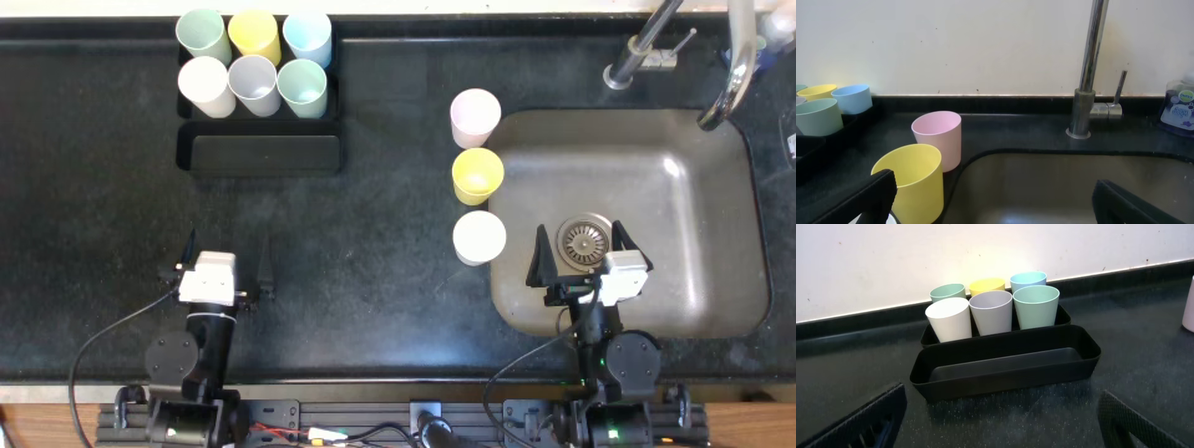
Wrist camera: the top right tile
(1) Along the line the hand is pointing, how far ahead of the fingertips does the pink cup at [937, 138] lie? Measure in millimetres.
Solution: Along the tool axis, the pink cup at [937, 138] sits beyond the tool tip by 133 millimetres.
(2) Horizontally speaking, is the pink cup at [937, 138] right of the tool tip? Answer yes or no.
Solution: no
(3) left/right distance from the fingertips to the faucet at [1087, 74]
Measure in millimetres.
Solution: Compared with the fingertips, the faucet at [1087, 74] sits off to the side by 137 millimetres right.
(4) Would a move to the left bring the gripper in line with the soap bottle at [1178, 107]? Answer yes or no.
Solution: no
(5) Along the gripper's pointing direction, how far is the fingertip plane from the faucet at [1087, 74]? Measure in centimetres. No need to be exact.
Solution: Depth-wise, along the approach, the faucet at [1087, 74] lies in front of the fingers by 26 centimetres.
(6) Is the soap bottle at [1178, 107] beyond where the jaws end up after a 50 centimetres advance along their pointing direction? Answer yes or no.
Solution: no
